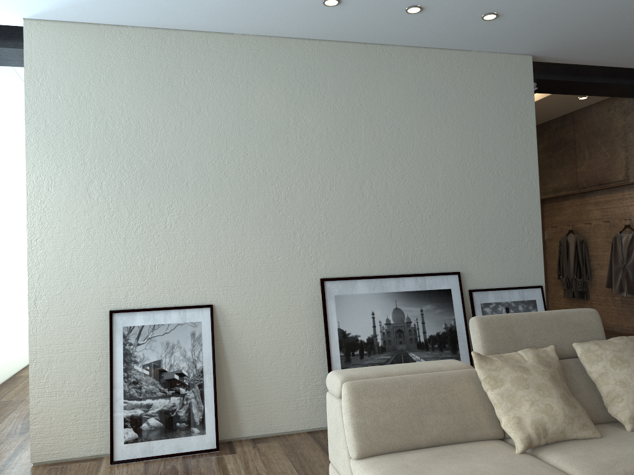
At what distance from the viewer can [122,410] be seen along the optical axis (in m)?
3.65

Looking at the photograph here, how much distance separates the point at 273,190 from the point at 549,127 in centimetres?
472

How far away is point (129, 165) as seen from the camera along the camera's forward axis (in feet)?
12.7

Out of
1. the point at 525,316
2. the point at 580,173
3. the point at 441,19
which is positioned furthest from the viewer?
the point at 580,173

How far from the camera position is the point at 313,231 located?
4195mm

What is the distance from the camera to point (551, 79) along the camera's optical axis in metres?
5.18

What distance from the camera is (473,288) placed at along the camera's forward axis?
4.53m

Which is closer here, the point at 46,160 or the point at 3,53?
the point at 46,160

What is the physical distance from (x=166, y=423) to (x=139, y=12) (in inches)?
110

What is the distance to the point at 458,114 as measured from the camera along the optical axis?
4.58m

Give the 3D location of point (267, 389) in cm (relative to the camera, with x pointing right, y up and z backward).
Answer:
(-36, -112, -404)

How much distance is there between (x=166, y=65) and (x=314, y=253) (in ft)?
5.74

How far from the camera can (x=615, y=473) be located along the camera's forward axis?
2.21m

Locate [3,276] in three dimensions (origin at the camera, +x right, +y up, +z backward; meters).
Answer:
(-4.14, -0.52, -7.25)

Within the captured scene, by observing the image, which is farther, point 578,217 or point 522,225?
point 578,217

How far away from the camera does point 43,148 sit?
12.2 ft

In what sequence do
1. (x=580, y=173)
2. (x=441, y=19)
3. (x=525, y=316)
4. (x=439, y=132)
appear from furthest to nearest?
1. (x=580, y=173)
2. (x=439, y=132)
3. (x=441, y=19)
4. (x=525, y=316)

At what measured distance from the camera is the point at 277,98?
417cm

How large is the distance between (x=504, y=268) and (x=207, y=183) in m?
2.54

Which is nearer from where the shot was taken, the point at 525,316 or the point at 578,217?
the point at 525,316

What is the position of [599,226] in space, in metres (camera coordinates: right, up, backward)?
(3.39, 0.13, -6.58)

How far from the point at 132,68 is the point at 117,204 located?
974 millimetres

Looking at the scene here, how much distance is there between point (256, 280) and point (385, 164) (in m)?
1.38
